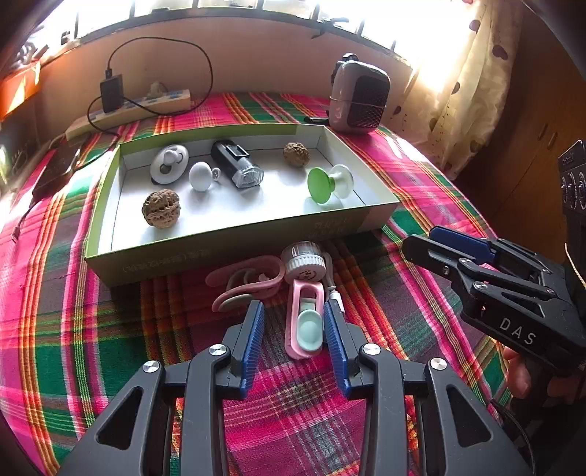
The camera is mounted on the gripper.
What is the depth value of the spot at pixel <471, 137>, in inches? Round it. Approximately 22in.
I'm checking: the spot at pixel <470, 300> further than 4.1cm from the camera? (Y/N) Y
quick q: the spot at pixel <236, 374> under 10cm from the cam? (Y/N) Y
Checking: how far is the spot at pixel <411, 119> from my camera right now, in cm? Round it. Around 61cm.
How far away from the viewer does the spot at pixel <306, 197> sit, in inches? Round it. It's roughly 8in from the lens.
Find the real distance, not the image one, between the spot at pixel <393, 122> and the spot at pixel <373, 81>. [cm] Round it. I'd say 49cm.
